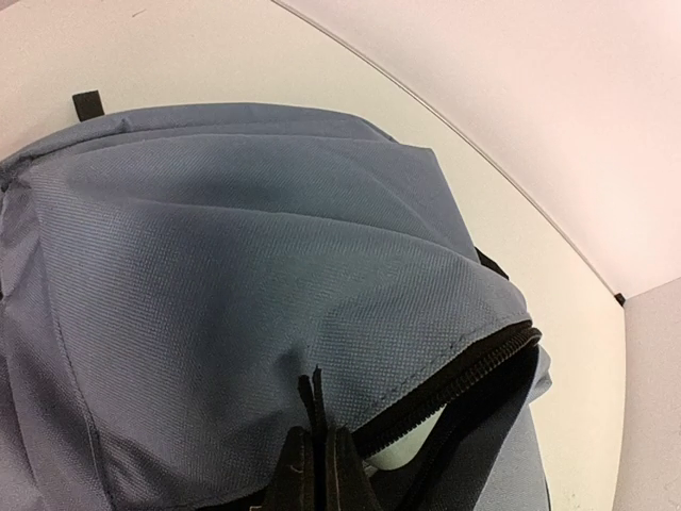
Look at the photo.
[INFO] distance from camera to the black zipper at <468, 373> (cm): 10
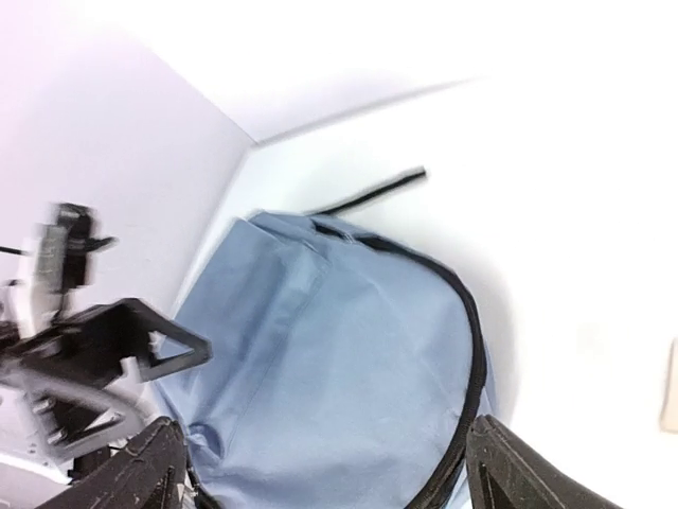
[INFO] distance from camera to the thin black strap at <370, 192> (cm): 54
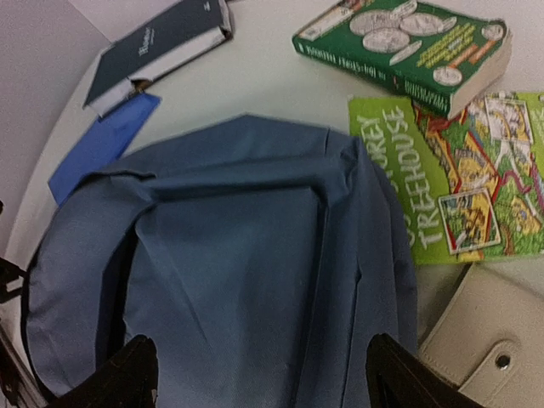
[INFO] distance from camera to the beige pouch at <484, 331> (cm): 13
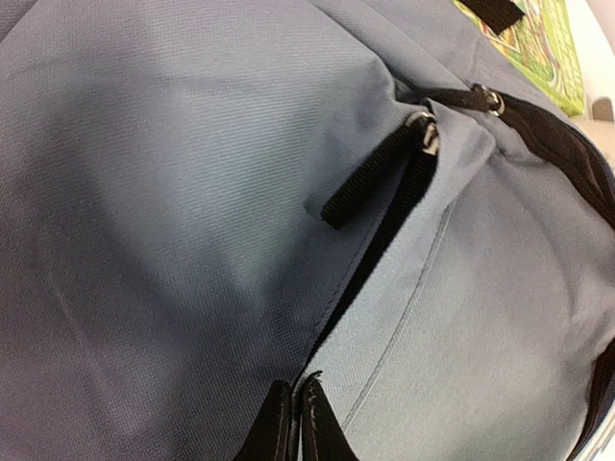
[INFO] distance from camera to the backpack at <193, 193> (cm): 10
